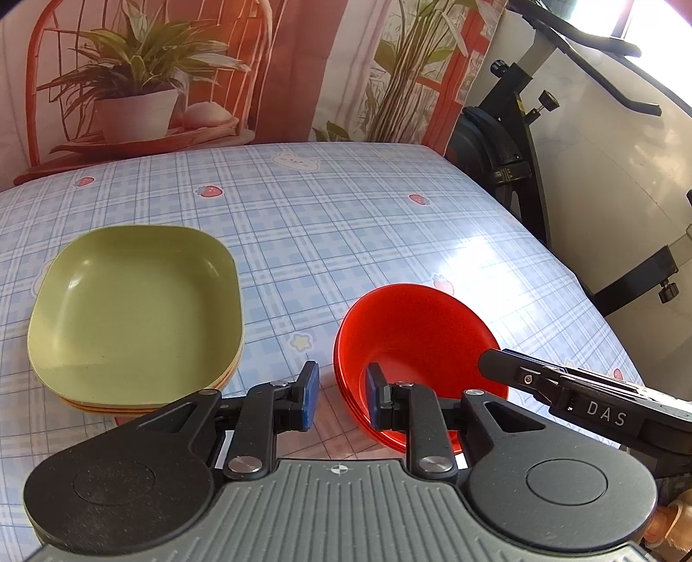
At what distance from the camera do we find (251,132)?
541 millimetres

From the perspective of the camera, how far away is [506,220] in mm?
476

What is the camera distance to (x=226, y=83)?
43.4 cm

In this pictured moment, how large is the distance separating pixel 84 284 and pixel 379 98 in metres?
0.624

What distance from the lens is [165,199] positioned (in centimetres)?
31.2

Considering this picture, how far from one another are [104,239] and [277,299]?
155 millimetres

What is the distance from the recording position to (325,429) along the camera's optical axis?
20.4 cm

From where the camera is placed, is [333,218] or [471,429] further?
[333,218]

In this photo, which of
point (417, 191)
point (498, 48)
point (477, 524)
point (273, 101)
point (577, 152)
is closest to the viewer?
point (477, 524)

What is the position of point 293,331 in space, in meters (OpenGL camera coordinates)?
(-0.036, -0.031, -0.249)

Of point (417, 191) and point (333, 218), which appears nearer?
point (333, 218)

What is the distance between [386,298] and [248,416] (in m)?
0.143

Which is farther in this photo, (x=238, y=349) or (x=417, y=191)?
(x=417, y=191)

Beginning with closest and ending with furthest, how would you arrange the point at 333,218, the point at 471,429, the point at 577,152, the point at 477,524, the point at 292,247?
the point at 477,524
the point at 471,429
the point at 292,247
the point at 333,218
the point at 577,152

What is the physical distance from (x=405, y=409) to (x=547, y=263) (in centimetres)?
45.6

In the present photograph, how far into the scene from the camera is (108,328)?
0.634 feet

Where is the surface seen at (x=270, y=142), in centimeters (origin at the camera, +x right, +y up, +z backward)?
(-13.6, 29.4, -57.9)

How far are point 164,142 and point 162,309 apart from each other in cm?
38.7

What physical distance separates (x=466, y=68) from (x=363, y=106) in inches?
11.26

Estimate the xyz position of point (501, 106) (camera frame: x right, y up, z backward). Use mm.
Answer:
(436, 498, -683)

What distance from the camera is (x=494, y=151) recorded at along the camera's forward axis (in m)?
0.742

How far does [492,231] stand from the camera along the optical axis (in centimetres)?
43.4

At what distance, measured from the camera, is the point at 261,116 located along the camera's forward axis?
1.721ft
